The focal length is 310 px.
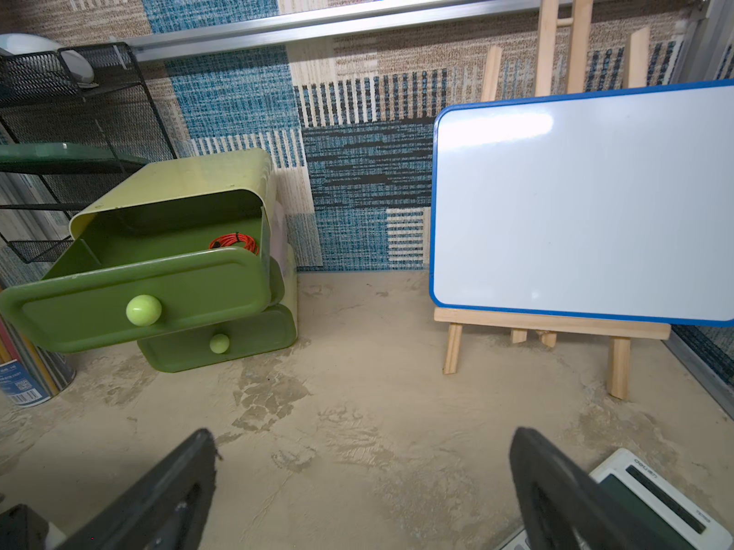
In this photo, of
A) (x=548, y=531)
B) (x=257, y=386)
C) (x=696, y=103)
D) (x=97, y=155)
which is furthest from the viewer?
(x=97, y=155)

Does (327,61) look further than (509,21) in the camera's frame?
Yes

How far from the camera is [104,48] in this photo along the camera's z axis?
1.549 ft

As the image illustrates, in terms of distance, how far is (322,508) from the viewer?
0.287 m

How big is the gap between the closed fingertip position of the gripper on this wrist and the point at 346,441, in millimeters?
270

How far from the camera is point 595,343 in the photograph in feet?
1.353

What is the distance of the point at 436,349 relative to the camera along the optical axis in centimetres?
43.2

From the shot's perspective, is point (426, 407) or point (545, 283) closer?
point (545, 283)

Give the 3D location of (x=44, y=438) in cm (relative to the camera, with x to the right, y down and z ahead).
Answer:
(-39.0, 18.5, 37.3)

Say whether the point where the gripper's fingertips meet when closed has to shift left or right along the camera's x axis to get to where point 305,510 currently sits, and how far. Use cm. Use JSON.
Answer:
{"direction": "left", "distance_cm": 5.7}

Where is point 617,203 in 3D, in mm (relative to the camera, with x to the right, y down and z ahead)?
(250, -67, 309)

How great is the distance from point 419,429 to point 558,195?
0.897 feet

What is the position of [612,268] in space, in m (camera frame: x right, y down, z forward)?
(0.252, -0.006, 0.319)

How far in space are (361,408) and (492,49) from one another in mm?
394

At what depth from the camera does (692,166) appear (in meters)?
0.289

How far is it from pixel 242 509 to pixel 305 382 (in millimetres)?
141

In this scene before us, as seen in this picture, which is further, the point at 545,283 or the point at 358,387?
the point at 358,387

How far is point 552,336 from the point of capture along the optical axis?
0.347 meters

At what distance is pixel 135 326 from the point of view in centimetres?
27.5

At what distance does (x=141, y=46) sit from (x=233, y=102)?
0.472ft

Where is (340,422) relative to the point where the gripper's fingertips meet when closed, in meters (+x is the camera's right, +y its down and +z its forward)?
(-0.030, 0.108, 0.260)

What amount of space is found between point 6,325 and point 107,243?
0.528ft

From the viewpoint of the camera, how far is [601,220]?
1.034 ft

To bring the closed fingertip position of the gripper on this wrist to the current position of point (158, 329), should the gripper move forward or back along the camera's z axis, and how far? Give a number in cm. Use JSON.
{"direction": "forward", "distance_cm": 18.5}

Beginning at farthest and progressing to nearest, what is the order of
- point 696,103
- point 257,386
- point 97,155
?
point 97,155, point 257,386, point 696,103

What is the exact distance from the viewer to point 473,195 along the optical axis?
1.122ft

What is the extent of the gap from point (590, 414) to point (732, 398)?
0.157 metres
